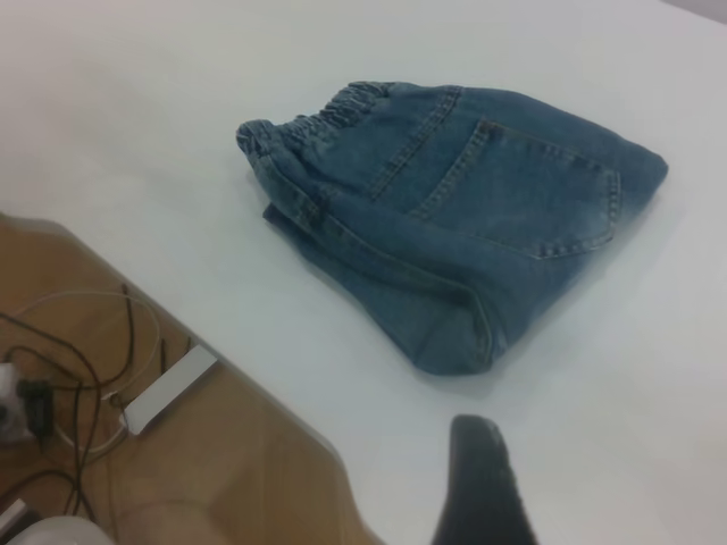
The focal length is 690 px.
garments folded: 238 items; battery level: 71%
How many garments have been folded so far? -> 238 items have been folded so far.
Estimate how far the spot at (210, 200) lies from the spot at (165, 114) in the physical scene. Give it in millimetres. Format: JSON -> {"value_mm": 137}
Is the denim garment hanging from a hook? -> No, it is lying on the white table.
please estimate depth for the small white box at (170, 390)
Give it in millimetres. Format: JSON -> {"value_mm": 1433}
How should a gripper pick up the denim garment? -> Pinch a raised fold and lift gently.
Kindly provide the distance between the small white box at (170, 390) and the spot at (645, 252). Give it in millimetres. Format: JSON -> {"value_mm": 1112}
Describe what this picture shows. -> A folded blue denim garment lies on a white table, with cables and a white object on a brown surface below and a dark gripper tip at the bottom edge.
